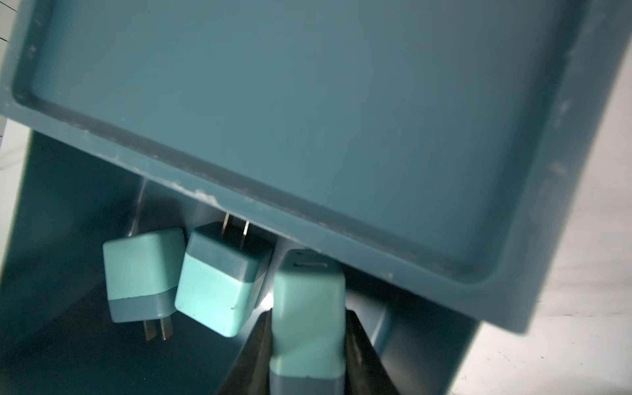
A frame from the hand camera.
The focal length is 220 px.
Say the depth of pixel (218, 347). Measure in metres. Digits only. 0.146
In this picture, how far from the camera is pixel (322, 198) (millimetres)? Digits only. 61
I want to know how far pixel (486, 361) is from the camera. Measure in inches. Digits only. 9.7
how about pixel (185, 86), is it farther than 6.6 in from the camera No.
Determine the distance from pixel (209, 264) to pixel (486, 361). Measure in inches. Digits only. 12.3
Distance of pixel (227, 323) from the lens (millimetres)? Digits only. 114
